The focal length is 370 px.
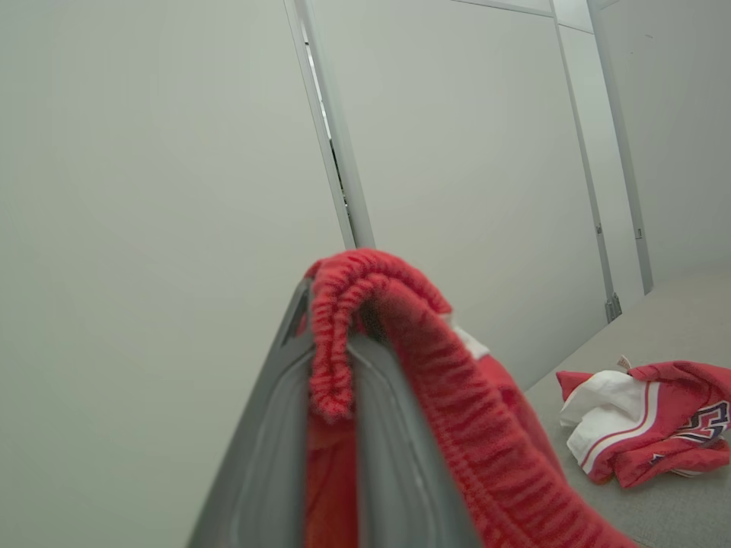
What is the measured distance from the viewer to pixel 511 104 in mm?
1065

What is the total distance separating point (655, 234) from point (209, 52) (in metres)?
1.354

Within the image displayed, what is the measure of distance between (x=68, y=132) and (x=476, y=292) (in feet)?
2.933

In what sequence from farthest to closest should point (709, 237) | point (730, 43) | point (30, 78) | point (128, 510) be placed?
point (709, 237)
point (730, 43)
point (128, 510)
point (30, 78)

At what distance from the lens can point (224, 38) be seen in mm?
613

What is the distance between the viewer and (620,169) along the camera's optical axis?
1.235 meters

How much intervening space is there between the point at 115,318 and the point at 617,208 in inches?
57.47

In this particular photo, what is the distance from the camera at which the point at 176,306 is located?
1.864 ft

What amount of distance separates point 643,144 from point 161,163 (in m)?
1.328

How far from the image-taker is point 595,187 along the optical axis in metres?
1.315

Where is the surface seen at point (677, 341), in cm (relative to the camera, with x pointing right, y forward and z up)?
(57.1, 70.6, -12.4)

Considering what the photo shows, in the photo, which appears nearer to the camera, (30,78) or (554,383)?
(30,78)

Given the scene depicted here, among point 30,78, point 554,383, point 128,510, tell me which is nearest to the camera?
point 30,78

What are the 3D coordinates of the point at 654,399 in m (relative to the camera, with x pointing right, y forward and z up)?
(0.336, 0.449, -0.147)

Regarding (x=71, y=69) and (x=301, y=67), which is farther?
(x=301, y=67)

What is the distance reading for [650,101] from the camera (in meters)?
1.099

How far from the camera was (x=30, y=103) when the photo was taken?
0.455 meters

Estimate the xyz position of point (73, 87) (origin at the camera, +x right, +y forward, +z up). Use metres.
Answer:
(-0.416, 0.485, 0.267)

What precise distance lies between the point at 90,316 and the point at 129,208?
16.5cm

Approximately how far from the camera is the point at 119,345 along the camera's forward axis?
519 mm

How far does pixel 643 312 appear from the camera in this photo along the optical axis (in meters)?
0.890

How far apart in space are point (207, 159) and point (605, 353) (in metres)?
0.813

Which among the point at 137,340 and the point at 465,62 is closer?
the point at 137,340
